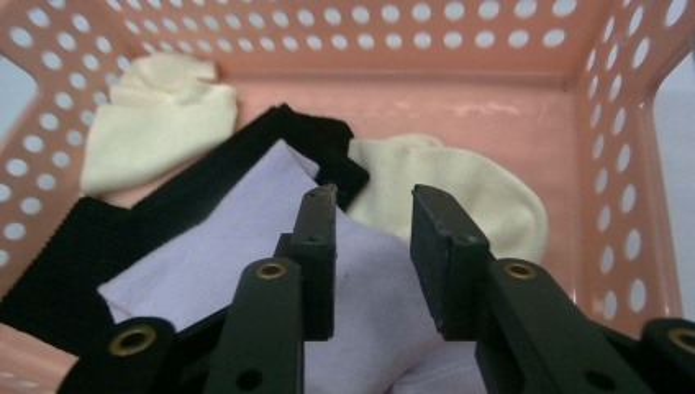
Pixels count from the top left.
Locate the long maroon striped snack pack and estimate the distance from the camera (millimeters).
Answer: no long maroon striped snack pack in this image
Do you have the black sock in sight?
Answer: yes
